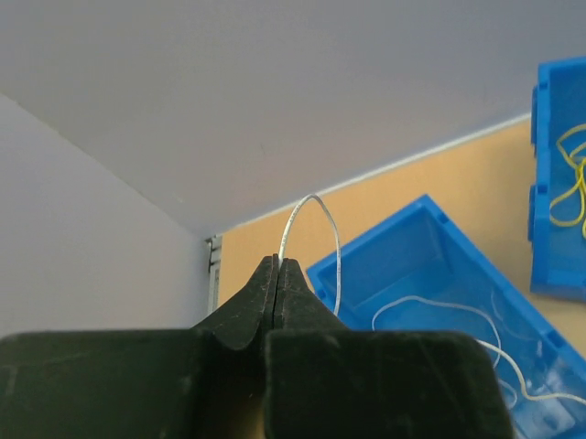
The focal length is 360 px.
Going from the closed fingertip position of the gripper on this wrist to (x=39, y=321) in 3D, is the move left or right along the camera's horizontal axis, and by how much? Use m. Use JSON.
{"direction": "left", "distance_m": 0.260}

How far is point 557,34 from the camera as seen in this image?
41.1cm

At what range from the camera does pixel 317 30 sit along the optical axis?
38.8 centimetres

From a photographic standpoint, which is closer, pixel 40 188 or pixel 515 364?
pixel 515 364

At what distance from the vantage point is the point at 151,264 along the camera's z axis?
1.771 ft

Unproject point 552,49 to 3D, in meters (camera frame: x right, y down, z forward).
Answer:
(0.309, -0.211, 0.427)

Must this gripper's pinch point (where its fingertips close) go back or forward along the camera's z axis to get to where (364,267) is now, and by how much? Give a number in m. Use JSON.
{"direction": "forward", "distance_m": 0.251}

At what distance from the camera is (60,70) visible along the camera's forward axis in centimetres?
40.0

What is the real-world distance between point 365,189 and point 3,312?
1.528 ft

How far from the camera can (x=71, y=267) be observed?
0.421 metres

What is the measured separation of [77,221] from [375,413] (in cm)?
50.5

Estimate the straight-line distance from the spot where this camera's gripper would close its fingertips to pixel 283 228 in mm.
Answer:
443

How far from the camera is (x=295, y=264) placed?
0.132 m

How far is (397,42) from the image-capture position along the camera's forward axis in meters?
0.405

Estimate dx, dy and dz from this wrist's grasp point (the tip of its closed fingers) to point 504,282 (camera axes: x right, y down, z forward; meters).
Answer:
(0.177, 0.031, 0.141)

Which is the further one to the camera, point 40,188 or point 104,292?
point 104,292

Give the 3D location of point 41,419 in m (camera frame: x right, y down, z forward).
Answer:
(-0.021, 0.016, 0.029)

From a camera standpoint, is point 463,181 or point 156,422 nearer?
point 156,422

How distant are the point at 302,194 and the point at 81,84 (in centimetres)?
34.2

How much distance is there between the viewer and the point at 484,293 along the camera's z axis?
343 mm

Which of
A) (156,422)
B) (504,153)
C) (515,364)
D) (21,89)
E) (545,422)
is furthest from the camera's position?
(504,153)

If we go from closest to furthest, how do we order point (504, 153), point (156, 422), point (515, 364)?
point (156, 422)
point (515, 364)
point (504, 153)

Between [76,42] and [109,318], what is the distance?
1.044ft

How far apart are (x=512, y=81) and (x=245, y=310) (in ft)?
1.686

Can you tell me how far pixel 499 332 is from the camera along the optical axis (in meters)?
0.364

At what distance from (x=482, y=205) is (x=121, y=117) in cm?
47.5

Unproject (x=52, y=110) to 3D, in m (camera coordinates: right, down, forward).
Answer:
(-0.301, -0.142, 0.439)
